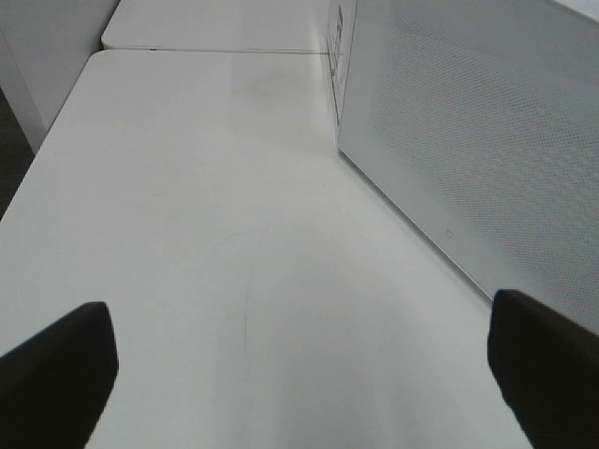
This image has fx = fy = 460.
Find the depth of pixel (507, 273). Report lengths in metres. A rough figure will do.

0.38

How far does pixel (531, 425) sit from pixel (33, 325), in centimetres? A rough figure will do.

40

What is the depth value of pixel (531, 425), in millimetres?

104

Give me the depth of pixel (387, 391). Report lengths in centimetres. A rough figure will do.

36

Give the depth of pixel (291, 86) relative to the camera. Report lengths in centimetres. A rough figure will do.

65

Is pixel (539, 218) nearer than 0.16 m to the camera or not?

no

